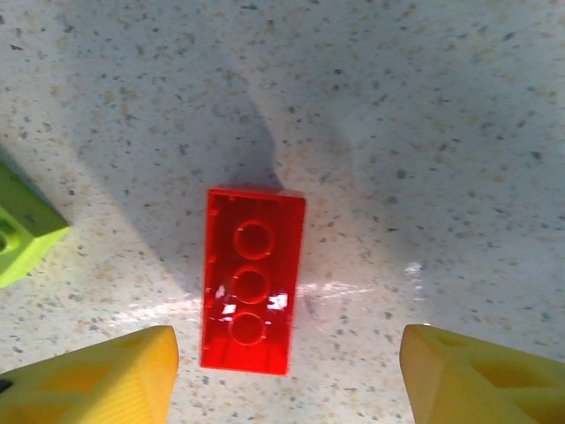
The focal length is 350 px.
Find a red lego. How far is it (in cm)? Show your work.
Position in the image: (253, 225)
Edge pixels: (204, 278), (294, 283)
Apparent span = sqrt((294 - 204)^2 + (283 - 278)^2) = 90 px
True span ≈ 3.0 cm
Distance = focal length * true span / apparent span = 350 * 3.0 / 90 = 11.7 cm
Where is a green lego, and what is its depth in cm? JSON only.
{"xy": [32, 225], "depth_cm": 12.1}
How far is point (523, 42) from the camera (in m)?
0.120
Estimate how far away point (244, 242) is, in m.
0.113
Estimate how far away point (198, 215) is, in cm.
13.5
